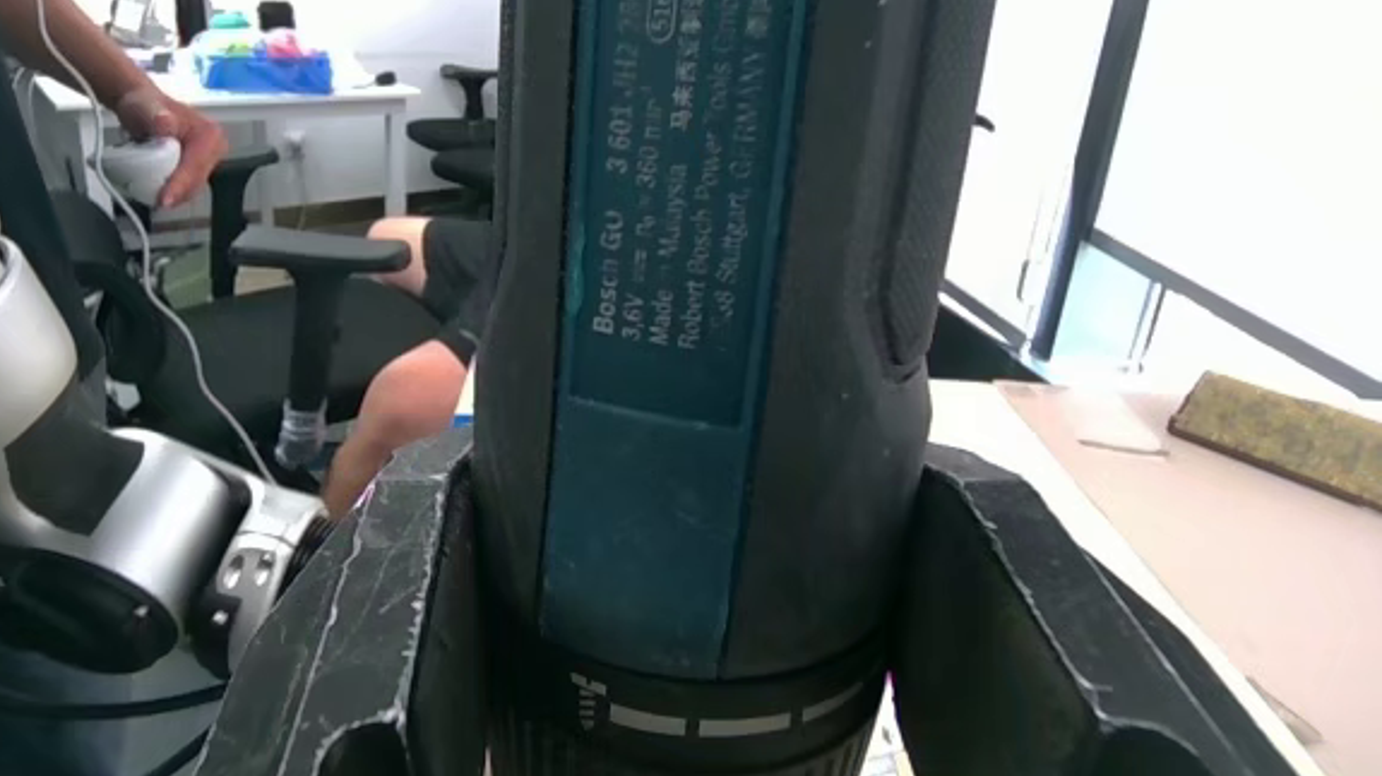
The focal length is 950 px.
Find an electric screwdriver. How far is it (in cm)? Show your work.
Location: (727, 198)
Edges: (491, 326), (923, 350)
Span in the image = √((923 − 491)² + (350 − 326)²) = 433 px
Real span ≈ 3.1 cm
Depth = focal length × real span / span in the image = 950 × 3.1 / 433 = 6.8 cm
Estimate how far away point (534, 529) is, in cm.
7.3
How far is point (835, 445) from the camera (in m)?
0.067
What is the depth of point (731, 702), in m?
0.075
